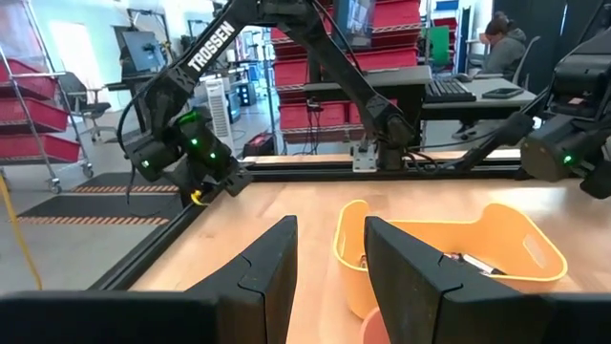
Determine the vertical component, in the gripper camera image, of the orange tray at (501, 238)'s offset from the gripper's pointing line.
0.140 m down relative to the gripper axis.

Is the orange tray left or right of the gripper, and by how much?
Something like 0.220 m right.

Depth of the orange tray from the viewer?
Looks like 0.365 m.

